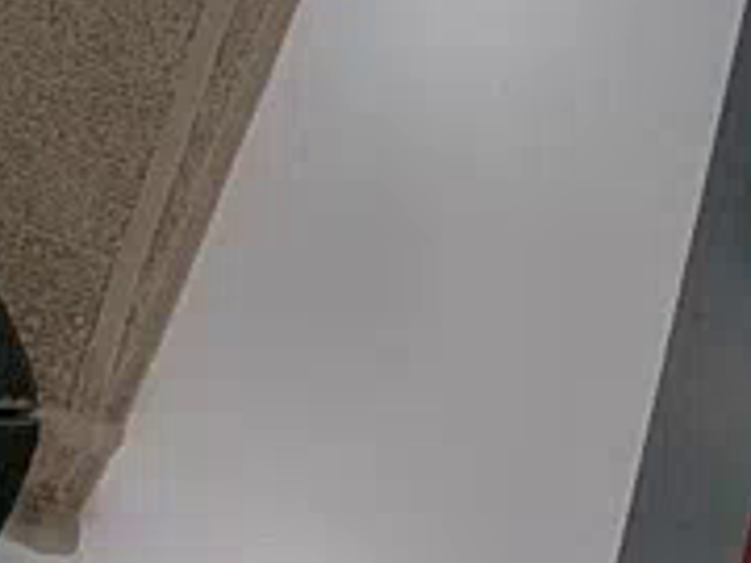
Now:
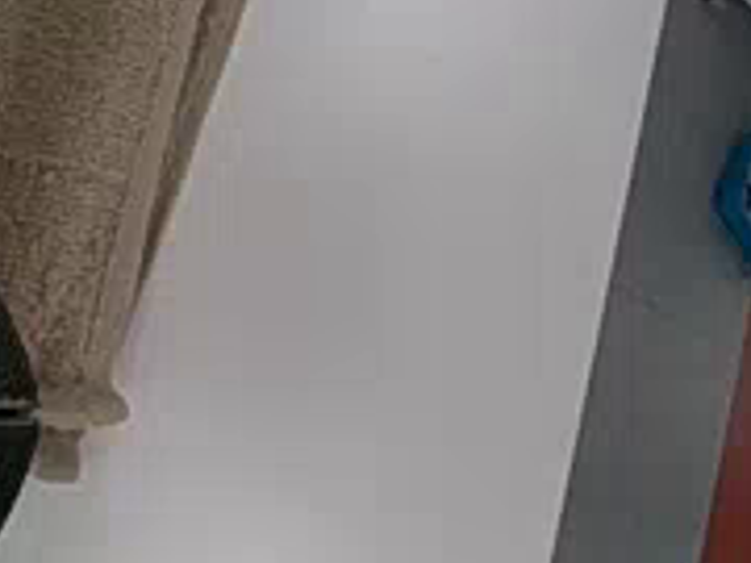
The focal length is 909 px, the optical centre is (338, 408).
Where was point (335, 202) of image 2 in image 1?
[398, 230]
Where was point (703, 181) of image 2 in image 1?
out of view
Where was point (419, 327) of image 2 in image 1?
[480, 359]
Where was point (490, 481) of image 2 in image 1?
[548, 518]
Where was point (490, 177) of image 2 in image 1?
[557, 202]
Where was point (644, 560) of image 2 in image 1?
out of view
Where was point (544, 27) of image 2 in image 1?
[616, 45]
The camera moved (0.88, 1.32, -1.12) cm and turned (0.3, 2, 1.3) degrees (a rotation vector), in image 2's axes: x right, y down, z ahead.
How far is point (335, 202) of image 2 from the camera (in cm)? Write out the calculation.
Match in image 1: (398, 230)
Lens distortion: small
Corrected for the turn = (398, 230) rotated by (-0.3, -2, -1.3) degrees = (362, 234)
Parallax in y = 234 - 202 = 32 px
Pixels from centre = 234 - 408 = -174 px
Depth = (focal length * move down - pixels from centre * move ahead) / parallax = (909 * 1.32 - (-174) * (-1.12)) / 32 = (1199.88 - 194.88) / 32 = 1005 / 32 = 31.4 cm
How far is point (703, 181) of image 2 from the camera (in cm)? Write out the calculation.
Match in image 1: out of view, so can't triangulate
Estimated depth ≈ 186.0 cm
